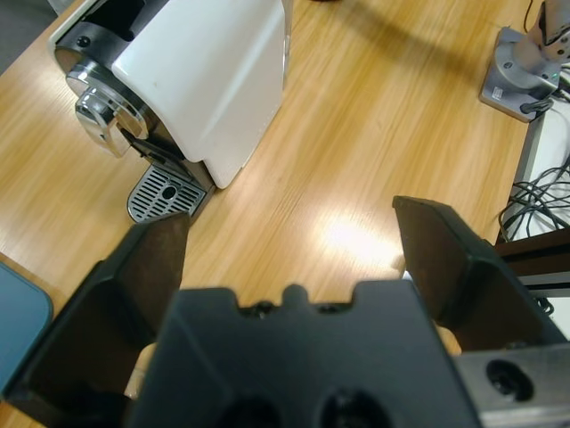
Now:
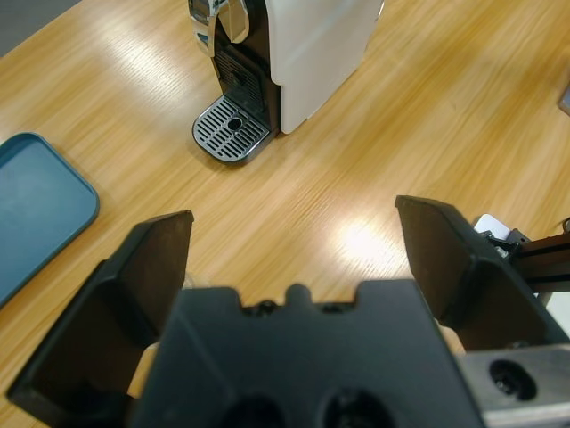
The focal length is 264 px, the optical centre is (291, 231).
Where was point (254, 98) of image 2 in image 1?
[180, 170]
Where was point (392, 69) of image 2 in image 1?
[315, 99]
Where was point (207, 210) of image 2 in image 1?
hidden
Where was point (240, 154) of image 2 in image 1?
hidden
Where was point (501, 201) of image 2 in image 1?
hidden
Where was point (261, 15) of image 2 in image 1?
[155, 118]
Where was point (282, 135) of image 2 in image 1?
[220, 190]
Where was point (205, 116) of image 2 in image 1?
[137, 191]
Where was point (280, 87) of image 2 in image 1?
[200, 161]
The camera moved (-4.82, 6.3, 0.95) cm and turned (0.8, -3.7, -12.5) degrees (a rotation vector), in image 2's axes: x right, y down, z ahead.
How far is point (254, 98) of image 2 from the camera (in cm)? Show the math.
Same point in image 1: (180, 170)
Lens distortion: small
Without the rotation = (180, 170) rotated by (-0.8, 3.7, 12.5) degrees = (215, 155)
Shift in y = 155 − 98 = 57 px
Pixels from centre = 155 − 231 = -76 px
Depth = (focal length × move down − pixels from centre × move ahead) ÷ shift = (264 × 6.3 − (-76) × 0.95) ÷ 57 = (1663.2 − (-72.2)) ÷ 57 = 1735.4 ÷ 57 = 30.4 cm
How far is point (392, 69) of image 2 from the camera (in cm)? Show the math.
Same point in image 1: (315, 99)
Lens distortion: small
Without the rotation = (315, 99) rotated by (-0.8, 3.7, 12.5) degrees = (360, 112)
Shift in y = 112 − 69 = 43 px
Pixels from centre = 112 − 231 = -119 px
Depth = (focal length × move down − pixels from centre × move ahead) ÷ shift = (264 × 6.3 − (-119) × 0.95) ÷ 43 = (1663.2 − (-113.05)) ÷ 43 = 1776.25 ÷ 43 = 41.3 cm
